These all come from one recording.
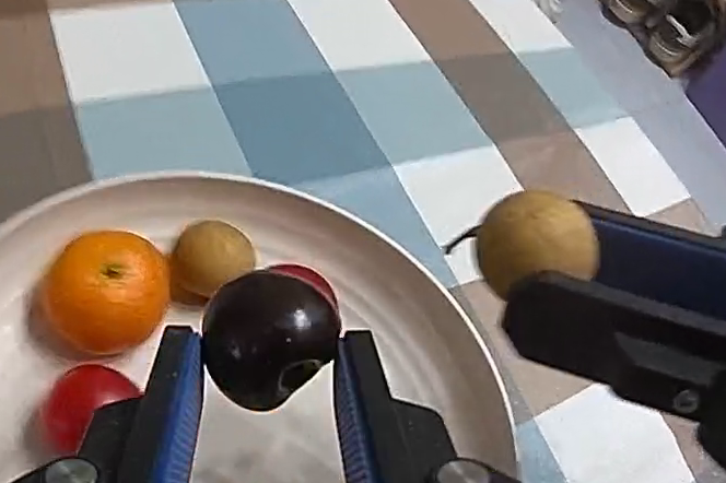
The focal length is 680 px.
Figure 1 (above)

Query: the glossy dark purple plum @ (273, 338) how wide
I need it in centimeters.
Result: 2.8
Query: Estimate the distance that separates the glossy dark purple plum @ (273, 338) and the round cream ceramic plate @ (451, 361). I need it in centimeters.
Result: 13.5
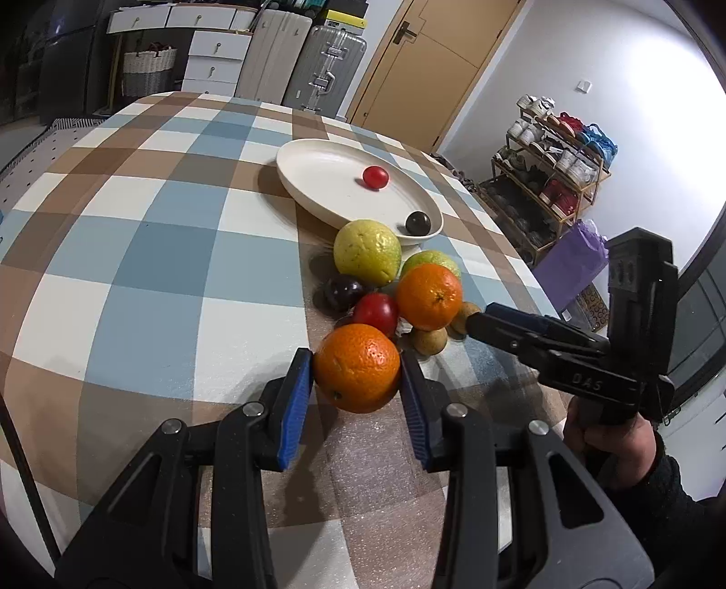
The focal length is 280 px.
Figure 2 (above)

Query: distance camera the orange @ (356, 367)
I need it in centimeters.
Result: 10.4
